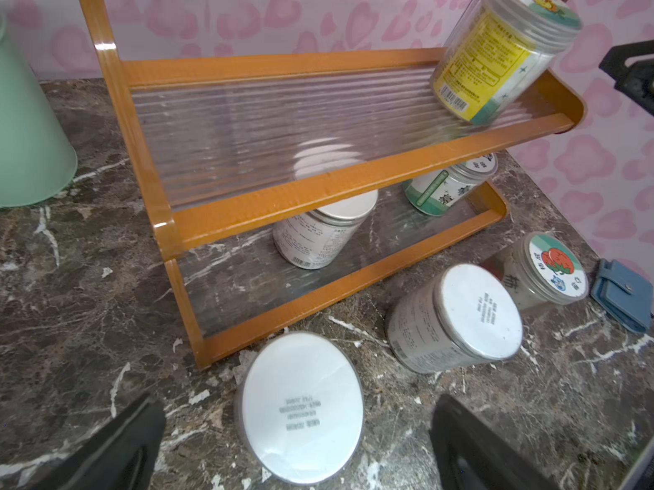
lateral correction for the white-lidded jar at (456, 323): right
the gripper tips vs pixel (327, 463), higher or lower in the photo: higher
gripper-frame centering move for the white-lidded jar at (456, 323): 0.139 m right / 0.076 m down
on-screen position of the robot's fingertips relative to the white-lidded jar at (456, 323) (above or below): below
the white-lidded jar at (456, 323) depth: 0.242 m
